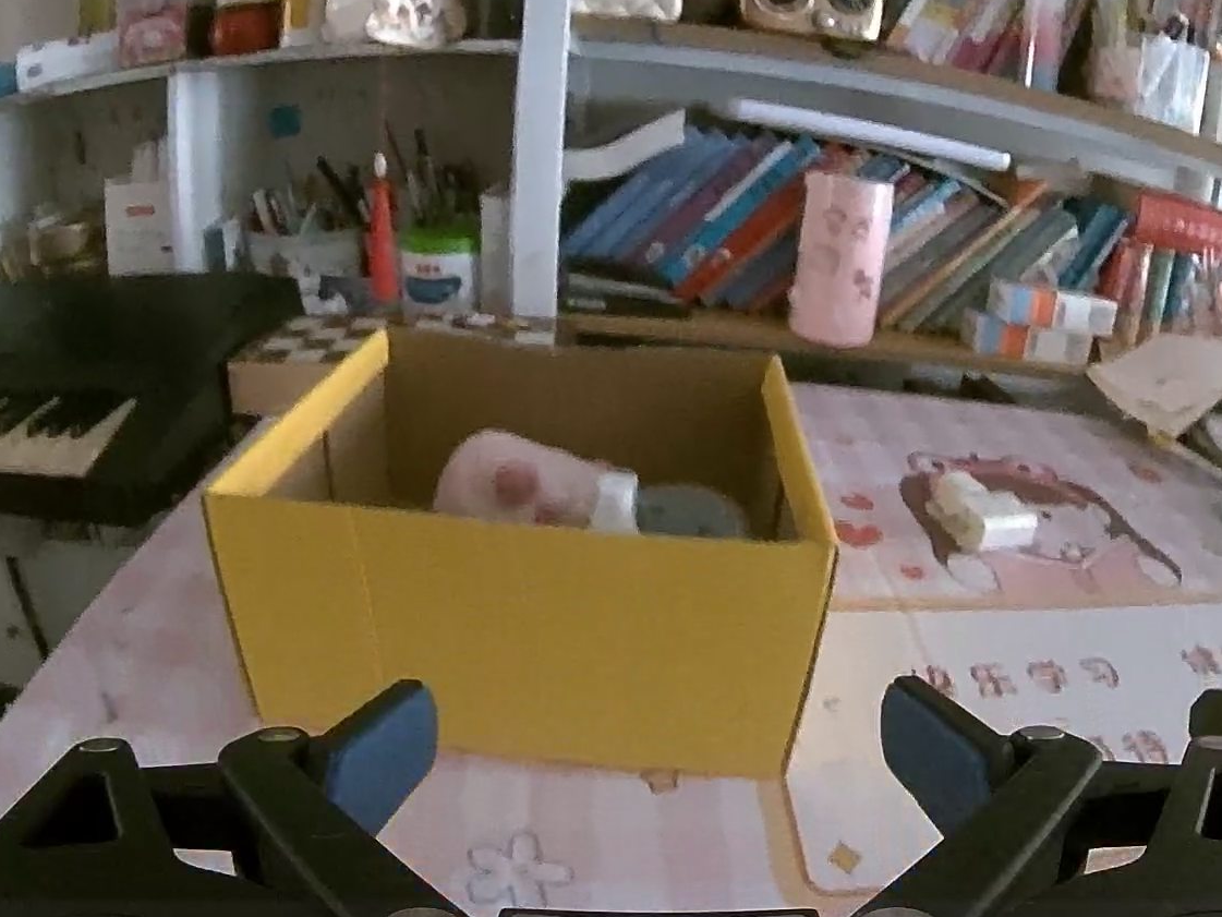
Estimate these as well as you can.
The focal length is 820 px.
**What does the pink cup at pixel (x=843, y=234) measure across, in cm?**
8.2 cm

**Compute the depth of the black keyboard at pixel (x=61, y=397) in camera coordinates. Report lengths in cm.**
57.7 cm

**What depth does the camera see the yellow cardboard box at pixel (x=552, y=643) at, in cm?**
29.9 cm

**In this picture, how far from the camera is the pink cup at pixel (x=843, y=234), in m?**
0.732 m

